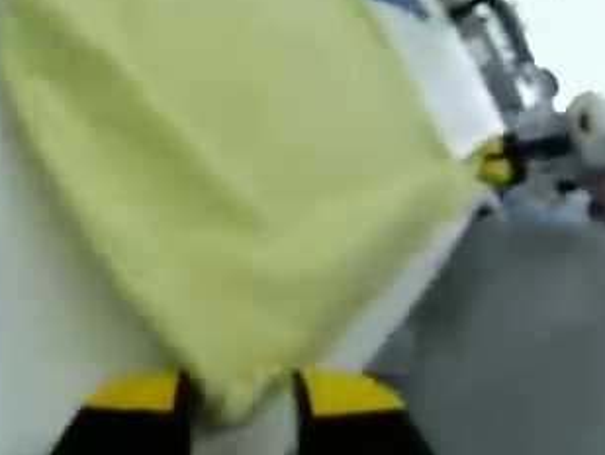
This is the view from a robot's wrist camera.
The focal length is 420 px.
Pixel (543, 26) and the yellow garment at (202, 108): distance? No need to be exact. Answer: They're about 417 cm apart.
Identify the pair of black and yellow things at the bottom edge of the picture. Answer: The gripper's fingers
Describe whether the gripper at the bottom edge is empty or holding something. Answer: The gripper is holding the yellow fabric between its fingers.
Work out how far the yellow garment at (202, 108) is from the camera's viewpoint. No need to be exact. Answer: The yellow garment at (202, 108) sits about 16 cm away.
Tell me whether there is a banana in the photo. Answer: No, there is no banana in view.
